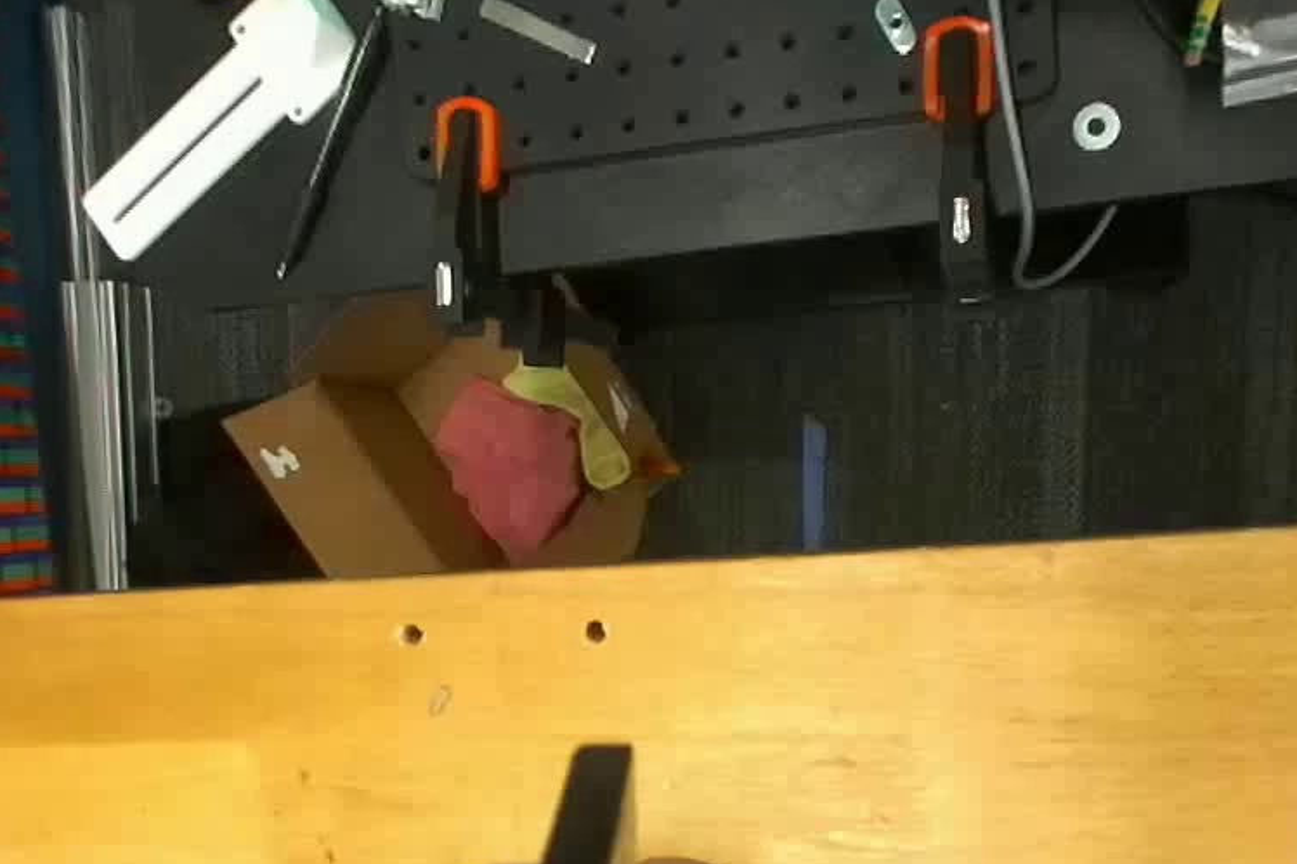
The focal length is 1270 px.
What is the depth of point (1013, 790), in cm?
47.8
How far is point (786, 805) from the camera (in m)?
0.50
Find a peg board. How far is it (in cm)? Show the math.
Location: (736, 59)
Opposite edges: (378, 87), (886, 41)
Span in the image = √((886 − 378)² + (87 − 41)²) = 510 px
Real span ≈ 24.1 cm
Depth = focal length × real span ÷ span in the image = 1270 × 24.1 ÷ 510 = 60.0 cm
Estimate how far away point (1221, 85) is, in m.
0.51
